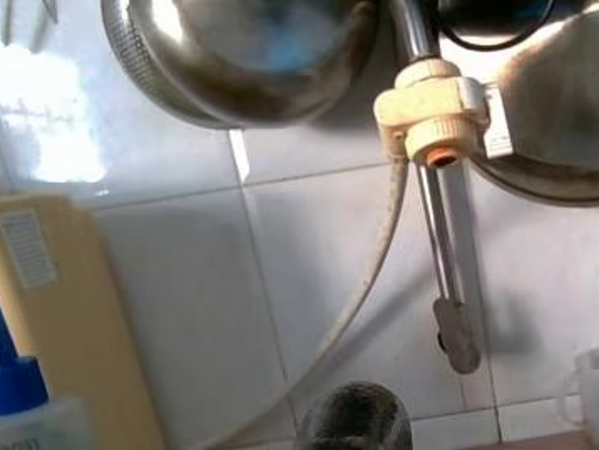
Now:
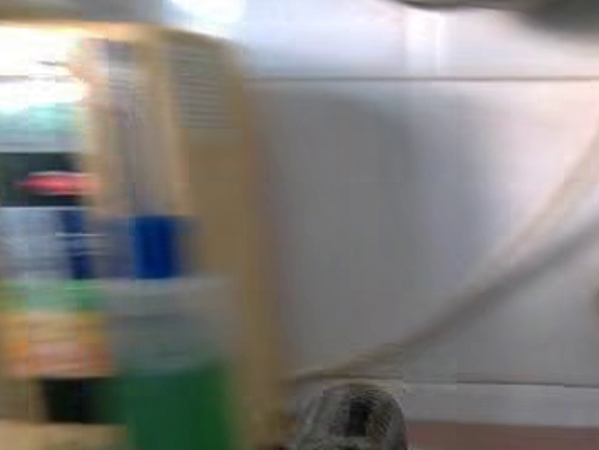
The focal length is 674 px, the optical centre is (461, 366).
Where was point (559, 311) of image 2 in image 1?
[401, 358]
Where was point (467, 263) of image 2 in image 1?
[314, 332]
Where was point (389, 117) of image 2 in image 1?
[219, 222]
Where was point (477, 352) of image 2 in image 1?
hidden
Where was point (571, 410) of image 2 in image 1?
[431, 439]
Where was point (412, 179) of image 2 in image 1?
[250, 270]
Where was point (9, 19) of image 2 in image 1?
out of view
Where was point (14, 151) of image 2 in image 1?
out of view
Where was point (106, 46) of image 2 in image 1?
out of view
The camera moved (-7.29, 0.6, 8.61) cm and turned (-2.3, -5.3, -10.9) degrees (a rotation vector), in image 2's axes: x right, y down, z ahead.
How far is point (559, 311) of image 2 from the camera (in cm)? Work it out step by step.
In image 1: (401, 358)
Lens distortion: small
Corrected for the turn = (401, 358) rotated by (2.3, 5.3, 10.9) degrees = (468, 326)
Shift in x = 468 - 559 = -91 px
Pixels from centre = 468 - 461 = 7 px
Depth = (focal length * move right - pixels from centre * move ahead) / shift = (674 * (-7.29) - 7 * 8.61) / (-91) = (-4913.46 - 60.27) / (-91) = -4973.73 / (-91) = 54.7 cm
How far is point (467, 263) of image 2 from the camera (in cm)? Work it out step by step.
In image 1: (314, 332)
Lens distortion: small
Corrected for the turn = (314, 332) rotated by (2.3, 5.3, 10.9) degrees = (389, 285)
Shift in x = 389 - 467 = -78 px
Pixels from centre = 389 - 461 = -72 px
Depth = (focal length * move right - pixels from centre * move ahead) / shift = (674 * (-7.29) - (-72) * 8.61) / (-78) = (-4913.46 - (-619.92)) / (-78) = -4293.54 / (-78) = 55.0 cm
